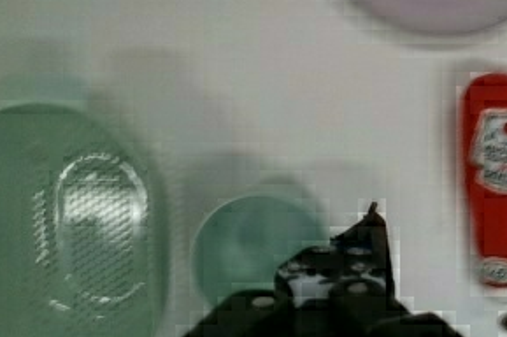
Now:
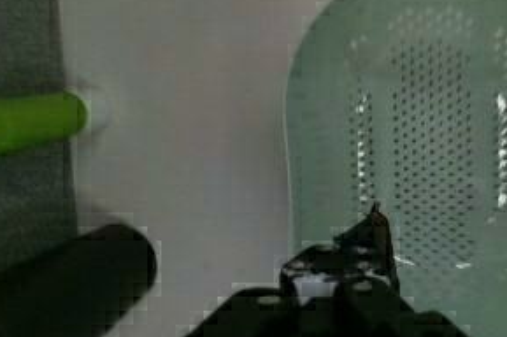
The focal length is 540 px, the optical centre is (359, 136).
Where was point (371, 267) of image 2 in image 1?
on the gripper
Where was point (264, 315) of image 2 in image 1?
on the gripper
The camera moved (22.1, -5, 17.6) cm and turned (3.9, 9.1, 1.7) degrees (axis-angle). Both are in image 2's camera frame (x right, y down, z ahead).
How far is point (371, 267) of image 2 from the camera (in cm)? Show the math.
Same point in image 1: it moves with the camera, so can't triangulate
Estimated depth ≈ 12.1 cm
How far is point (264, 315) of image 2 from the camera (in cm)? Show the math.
Same point in image 1: it moves with the camera, so can't triangulate
Estimated depth ≈ 9.9 cm
